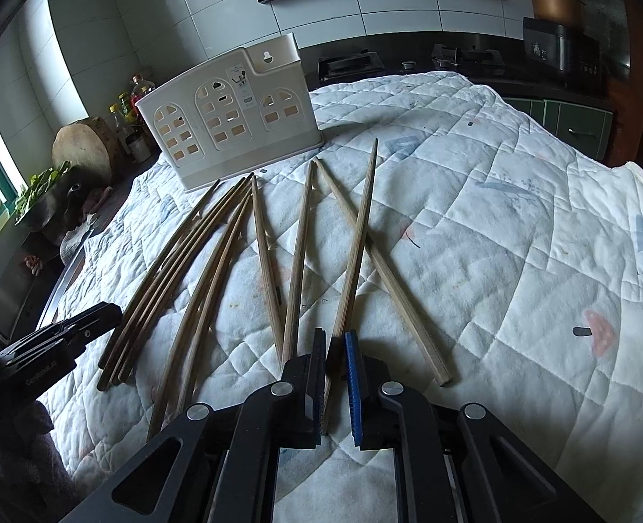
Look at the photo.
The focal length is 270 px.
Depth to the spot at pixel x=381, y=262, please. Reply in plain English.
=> Along the camera's viewing axis, the spot at pixel x=381, y=262 is 6.1 inches out.
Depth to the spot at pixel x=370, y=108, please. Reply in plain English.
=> Along the camera's viewing axis, the spot at pixel x=370, y=108 is 14.0 inches out.
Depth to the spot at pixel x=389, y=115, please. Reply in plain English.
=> Along the camera's viewing axis, the spot at pixel x=389, y=115 is 12.6 inches out.
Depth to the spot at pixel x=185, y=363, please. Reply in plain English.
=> Along the camera's viewing axis, the spot at pixel x=185, y=363 is 5.7 inches out.
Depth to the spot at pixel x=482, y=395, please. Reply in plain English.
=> Along the camera's viewing axis, the spot at pixel x=482, y=395 is 3.7 inches out.
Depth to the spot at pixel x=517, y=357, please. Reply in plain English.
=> Along the camera's viewing axis, the spot at pixel x=517, y=357 is 3.9 inches out.
